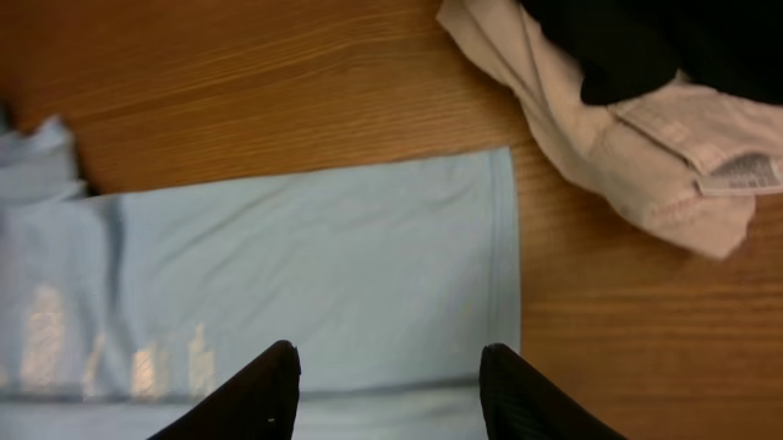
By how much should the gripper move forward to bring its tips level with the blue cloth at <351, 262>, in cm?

Approx. 20.7 cm.

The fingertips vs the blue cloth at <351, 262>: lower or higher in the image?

In the image, the fingertips appear lower than the blue cloth at <351, 262>.

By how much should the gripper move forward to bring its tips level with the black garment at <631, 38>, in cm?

Approx. 12.3 cm.

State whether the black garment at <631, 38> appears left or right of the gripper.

I'd say right.

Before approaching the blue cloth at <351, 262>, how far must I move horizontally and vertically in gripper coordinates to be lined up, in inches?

Move 1.2 in left and 3.8 in down.

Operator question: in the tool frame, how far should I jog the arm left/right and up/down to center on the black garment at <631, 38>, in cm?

Move 10.9 cm right and 7.1 cm up.

